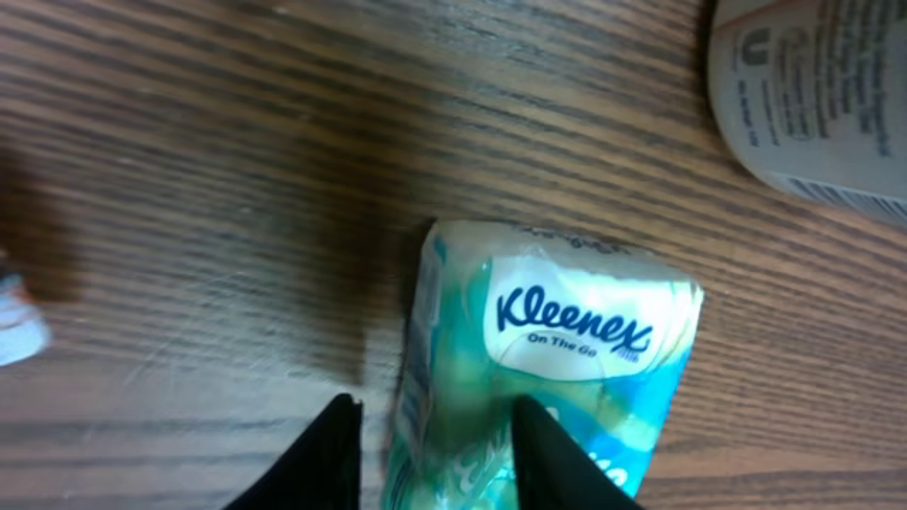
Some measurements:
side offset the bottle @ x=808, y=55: Right by 55 millimetres.
